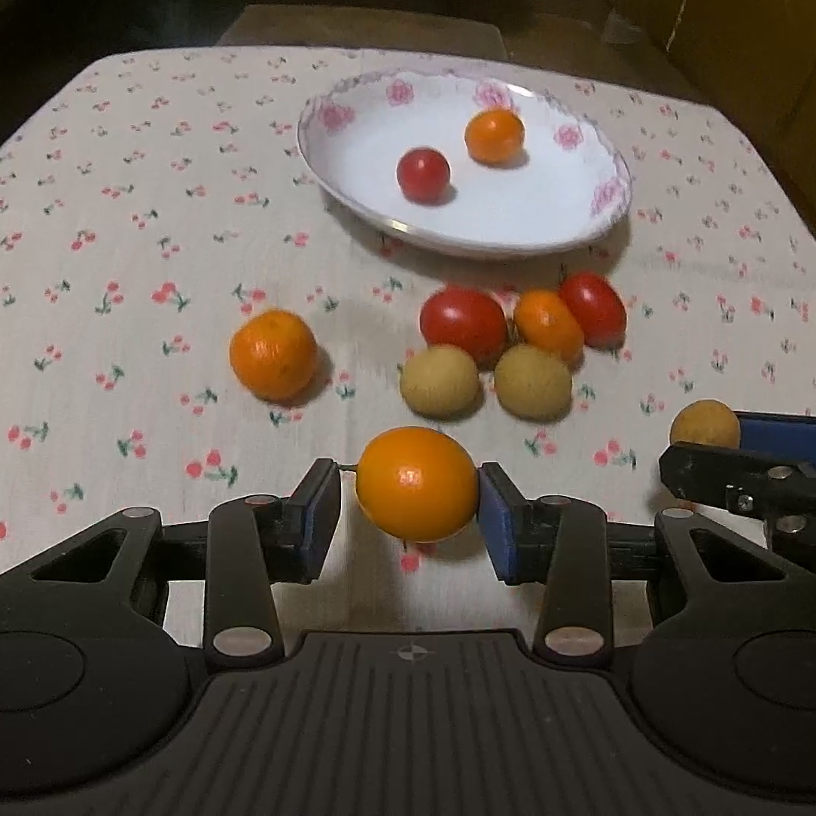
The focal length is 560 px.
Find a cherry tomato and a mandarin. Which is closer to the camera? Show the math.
Cherry tomato: pixel (423, 175), depth ~ 28.5 cm
Mandarin: pixel (272, 354), depth ~ 20.5 cm
Compare the depths: 20.5 < 28.5
Answer: mandarin
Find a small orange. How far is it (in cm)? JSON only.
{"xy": [494, 135], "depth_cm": 31.5}
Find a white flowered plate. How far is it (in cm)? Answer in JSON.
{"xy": [549, 214], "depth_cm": 30.8}
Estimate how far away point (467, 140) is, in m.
0.32
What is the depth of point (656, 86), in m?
1.11
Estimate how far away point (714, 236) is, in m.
0.33
